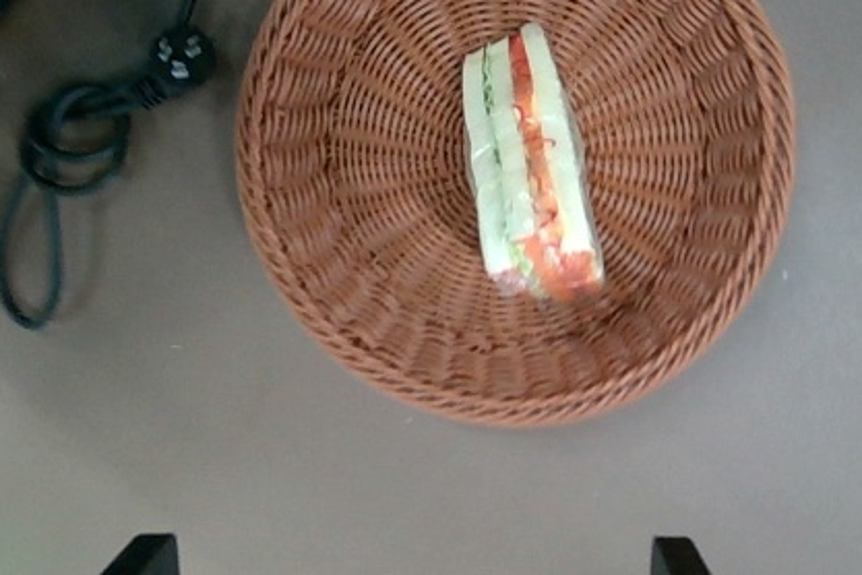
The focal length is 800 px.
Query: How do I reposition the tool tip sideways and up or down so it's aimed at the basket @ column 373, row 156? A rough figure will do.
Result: Left: 5 cm; up: 8 cm.
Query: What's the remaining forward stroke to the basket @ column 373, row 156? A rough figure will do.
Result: 32 cm.
